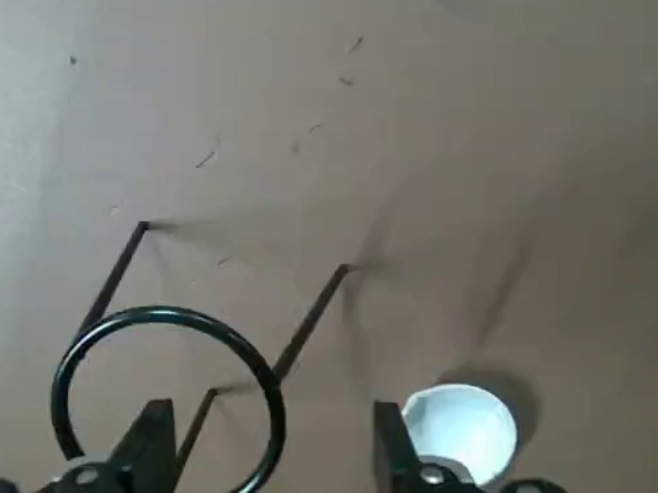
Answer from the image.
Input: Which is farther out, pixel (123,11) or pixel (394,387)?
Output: Pixel (394,387).
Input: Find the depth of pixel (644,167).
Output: Roughly 27.0 centimeters.
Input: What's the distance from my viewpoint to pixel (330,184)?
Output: Roughly 27.4 centimeters.
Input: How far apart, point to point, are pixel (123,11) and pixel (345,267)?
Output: Roughly 17.6 centimeters.
